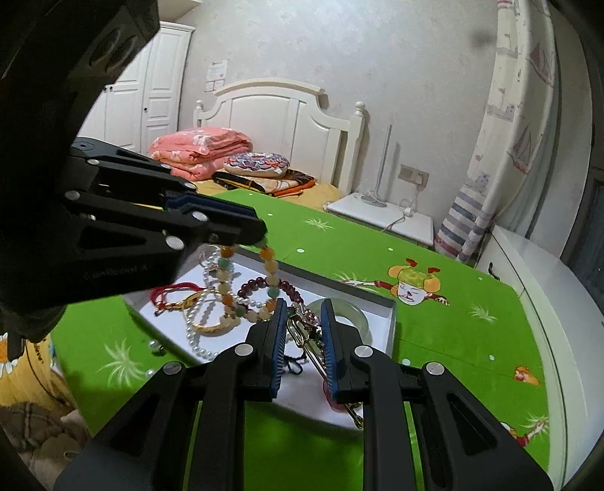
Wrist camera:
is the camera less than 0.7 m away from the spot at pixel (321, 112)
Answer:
no
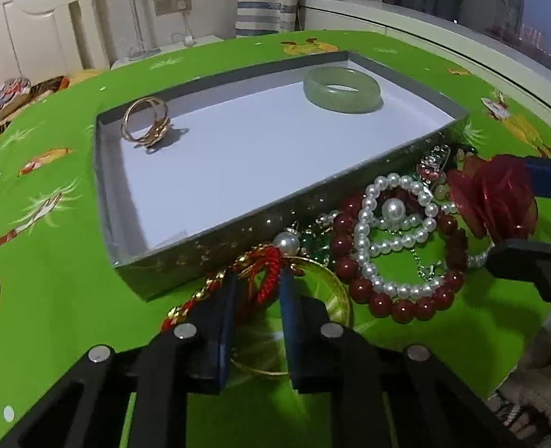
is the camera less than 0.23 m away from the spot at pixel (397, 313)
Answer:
yes
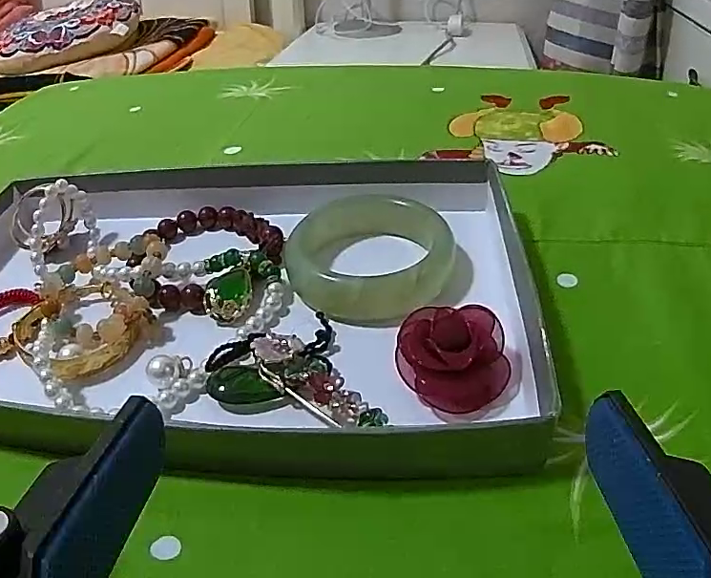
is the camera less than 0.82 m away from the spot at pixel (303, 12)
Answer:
no
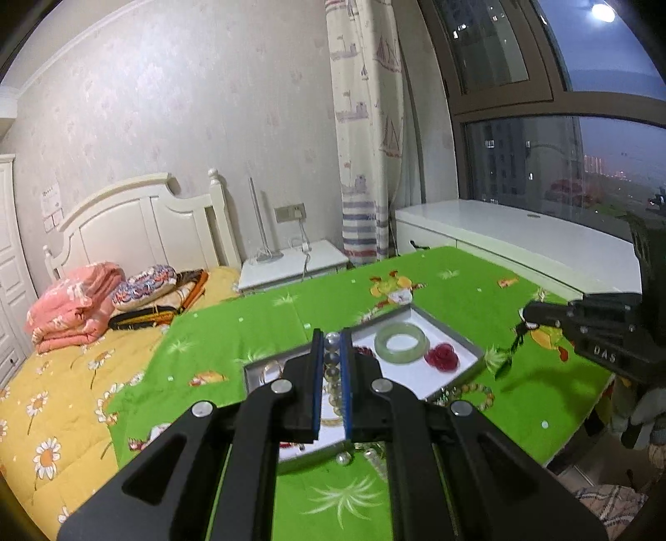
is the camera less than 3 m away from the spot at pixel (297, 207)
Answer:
yes
